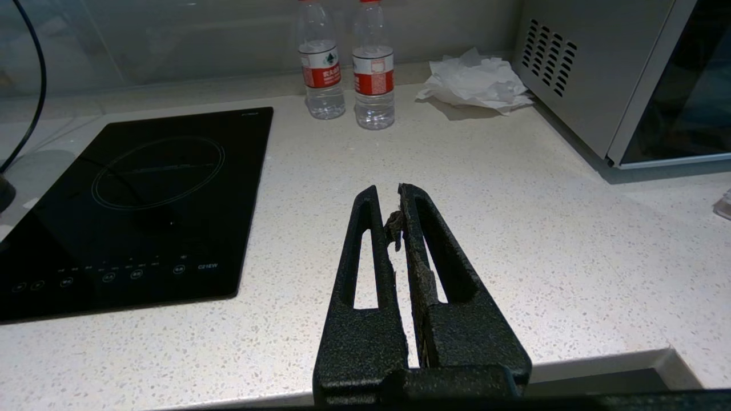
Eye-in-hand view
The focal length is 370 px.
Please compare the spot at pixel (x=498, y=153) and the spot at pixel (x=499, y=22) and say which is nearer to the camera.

spot at pixel (x=498, y=153)

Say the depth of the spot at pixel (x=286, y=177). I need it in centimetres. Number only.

52.7

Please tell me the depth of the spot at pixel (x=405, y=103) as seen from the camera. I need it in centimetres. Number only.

67.9

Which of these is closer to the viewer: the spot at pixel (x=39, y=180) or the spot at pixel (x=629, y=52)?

spot at pixel (x=629, y=52)

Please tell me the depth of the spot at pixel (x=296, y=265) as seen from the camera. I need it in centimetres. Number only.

40.4

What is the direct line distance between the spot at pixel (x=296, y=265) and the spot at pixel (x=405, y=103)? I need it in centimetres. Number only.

40.2

